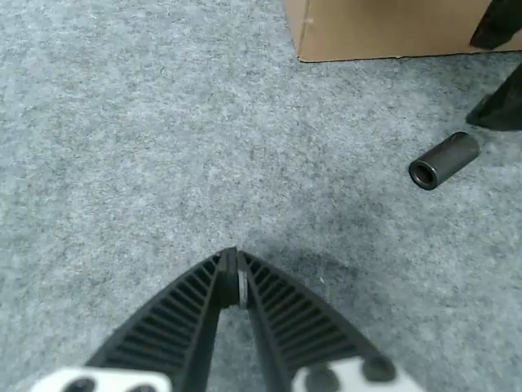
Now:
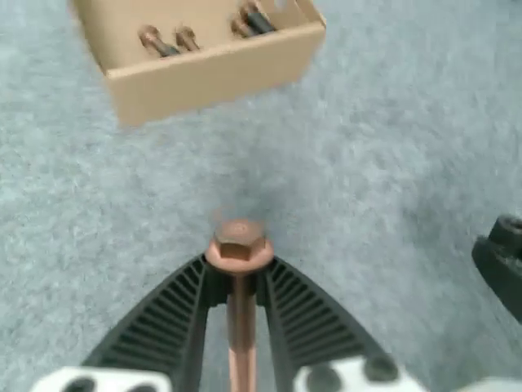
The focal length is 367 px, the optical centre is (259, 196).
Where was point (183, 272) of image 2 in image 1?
on the gripper
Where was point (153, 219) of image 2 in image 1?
[319, 183]
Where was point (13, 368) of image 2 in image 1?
[73, 345]
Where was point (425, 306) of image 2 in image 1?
out of view
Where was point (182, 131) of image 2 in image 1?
[374, 80]
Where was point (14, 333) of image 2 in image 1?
[91, 290]
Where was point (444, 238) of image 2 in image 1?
out of view
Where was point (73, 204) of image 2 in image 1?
[215, 138]
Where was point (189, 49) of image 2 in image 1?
out of view
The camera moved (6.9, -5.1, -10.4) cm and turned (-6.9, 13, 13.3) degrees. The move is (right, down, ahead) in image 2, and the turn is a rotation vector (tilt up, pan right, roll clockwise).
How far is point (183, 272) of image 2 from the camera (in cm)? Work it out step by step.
Match in image 1: it moves with the camera, so can't triangulate
Depth by eye ≈ 11.5 cm
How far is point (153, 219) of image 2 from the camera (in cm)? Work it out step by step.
Match in image 1: (319, 183)
Lens distortion: small
Without the rotation = (319, 183) rotated by (6.9, -13, -13.3) degrees = (226, 135)
Shift in y = 135 − 219 = -84 px
Pixels from centre = 135 − 196 = -61 px
Depth = (focal length × move down − pixels from centre × move ahead) / shift = (367 × (-5.1) − (-61) × (-10.4)) / (-84) = (-1871.7 − 634.4) / (-84) = -2506.1 / (-84) = 29.8 cm
